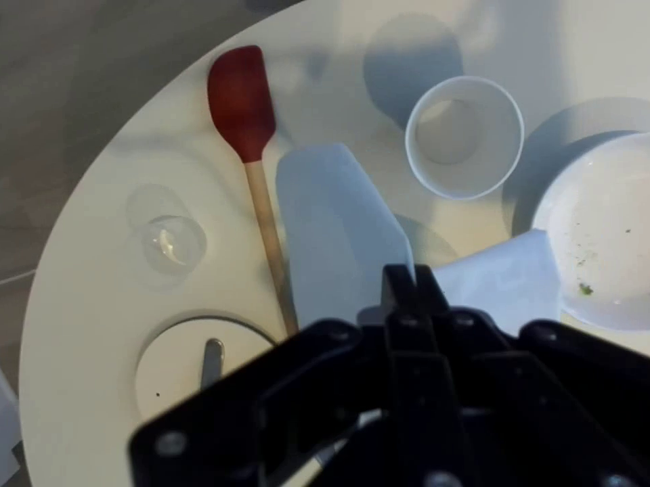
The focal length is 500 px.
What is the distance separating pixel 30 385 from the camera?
24.47 inches

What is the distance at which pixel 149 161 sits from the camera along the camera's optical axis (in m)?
0.53

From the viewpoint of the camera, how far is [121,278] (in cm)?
56.6

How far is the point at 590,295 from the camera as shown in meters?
0.48

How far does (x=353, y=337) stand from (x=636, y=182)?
44.3 centimetres

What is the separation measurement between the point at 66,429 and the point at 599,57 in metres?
0.73

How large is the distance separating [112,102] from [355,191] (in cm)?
125.4

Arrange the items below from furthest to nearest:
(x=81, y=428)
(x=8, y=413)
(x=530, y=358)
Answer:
1. (x=8, y=413)
2. (x=81, y=428)
3. (x=530, y=358)

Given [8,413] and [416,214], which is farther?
[8,413]

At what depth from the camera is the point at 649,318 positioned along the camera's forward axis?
1.509 ft

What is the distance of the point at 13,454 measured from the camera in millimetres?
1493

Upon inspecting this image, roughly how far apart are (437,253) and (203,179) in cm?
25.6

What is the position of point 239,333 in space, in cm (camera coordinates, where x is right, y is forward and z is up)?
(-9.6, 55.5, -10.1)

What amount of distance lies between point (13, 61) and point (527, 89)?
4.352 feet

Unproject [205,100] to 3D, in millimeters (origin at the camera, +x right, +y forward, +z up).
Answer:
(-121, 502, 145)

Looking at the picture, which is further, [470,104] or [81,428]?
[81,428]

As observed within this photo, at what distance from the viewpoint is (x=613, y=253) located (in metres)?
0.48

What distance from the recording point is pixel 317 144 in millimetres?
500

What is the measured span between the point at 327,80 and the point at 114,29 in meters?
0.99

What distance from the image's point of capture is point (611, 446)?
3.02 inches

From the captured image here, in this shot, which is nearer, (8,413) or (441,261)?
(441,261)

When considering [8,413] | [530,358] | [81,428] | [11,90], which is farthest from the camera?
[8,413]

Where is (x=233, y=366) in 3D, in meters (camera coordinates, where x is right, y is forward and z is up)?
(-0.105, 0.567, -0.141)
